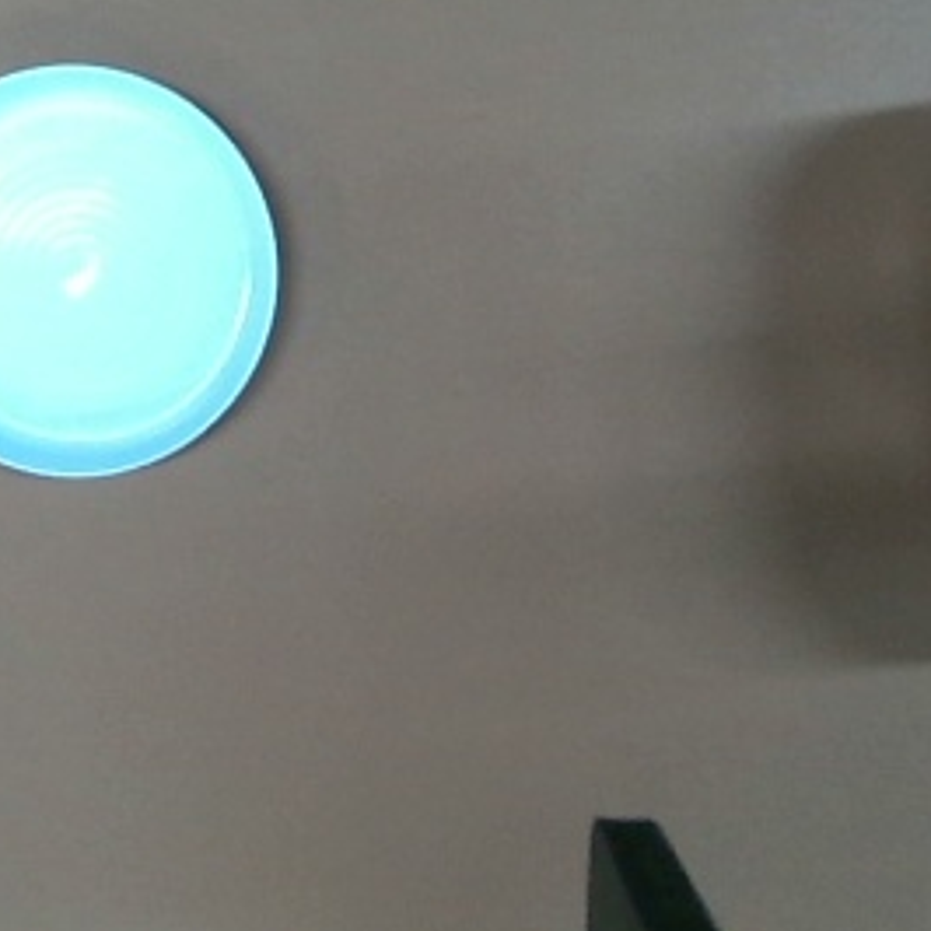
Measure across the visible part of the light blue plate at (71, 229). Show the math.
Physical size: about 18.7 cm
Edge pixels: (73, 64), (73, 477)
Size in the image = 477 - 64 = 413 px
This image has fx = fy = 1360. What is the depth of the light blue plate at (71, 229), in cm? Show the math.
Distance = focal length * physical size / size in the image = 1360 * 18.7 / 413 = 61.6 cm
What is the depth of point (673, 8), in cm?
61.2
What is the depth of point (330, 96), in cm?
62.0
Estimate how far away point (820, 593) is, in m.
0.631
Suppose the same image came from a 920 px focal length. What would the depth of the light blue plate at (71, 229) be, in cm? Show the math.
Distance = focal length * physical size / size in the image = 920 * 18.7 / 413 = 41.7 cm
